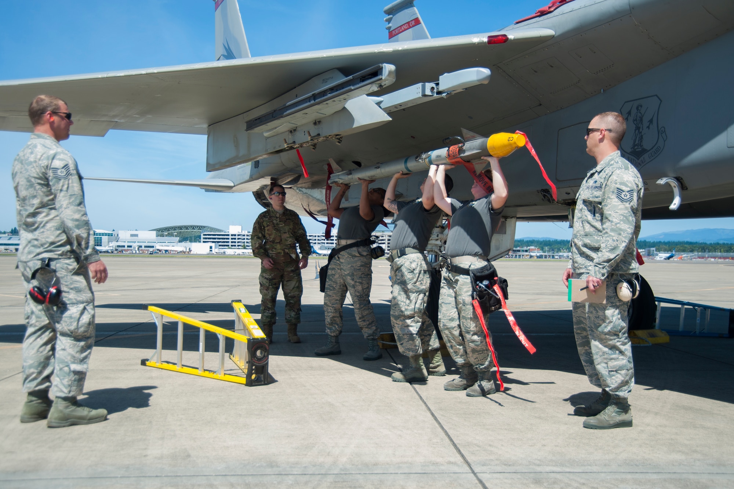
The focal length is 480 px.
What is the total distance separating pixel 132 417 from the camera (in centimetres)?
325

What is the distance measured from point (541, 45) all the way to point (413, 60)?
1132mm

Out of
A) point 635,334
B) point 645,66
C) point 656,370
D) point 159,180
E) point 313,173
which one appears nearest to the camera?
point 645,66

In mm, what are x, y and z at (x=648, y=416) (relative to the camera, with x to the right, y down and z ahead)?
(1979, 1209, 3398)

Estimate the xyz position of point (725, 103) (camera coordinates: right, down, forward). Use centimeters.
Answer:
(254, -100, 343)

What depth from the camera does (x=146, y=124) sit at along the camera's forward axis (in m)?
6.82

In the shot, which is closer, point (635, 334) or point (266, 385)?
point (266, 385)

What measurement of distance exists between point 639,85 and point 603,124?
106 centimetres

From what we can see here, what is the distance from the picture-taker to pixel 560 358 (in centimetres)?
555

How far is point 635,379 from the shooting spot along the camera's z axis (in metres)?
4.52

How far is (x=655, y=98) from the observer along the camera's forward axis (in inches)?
152

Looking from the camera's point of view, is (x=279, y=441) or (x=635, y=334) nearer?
(x=279, y=441)

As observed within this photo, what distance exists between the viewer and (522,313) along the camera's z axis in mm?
10047

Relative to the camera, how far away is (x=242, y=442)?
2.84 metres

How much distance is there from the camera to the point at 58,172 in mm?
2998

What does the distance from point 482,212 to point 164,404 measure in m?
2.86

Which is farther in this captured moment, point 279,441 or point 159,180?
point 159,180

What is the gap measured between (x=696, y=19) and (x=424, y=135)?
2.87 m

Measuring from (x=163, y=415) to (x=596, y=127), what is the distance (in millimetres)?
3558

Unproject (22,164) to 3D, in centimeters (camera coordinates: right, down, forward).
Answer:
(-217, -50, 304)

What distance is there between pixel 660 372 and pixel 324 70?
14.7 feet

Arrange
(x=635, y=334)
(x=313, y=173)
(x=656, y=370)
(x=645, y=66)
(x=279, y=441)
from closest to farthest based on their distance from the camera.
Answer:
(x=279, y=441) → (x=645, y=66) → (x=656, y=370) → (x=635, y=334) → (x=313, y=173)

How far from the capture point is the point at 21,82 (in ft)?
15.5
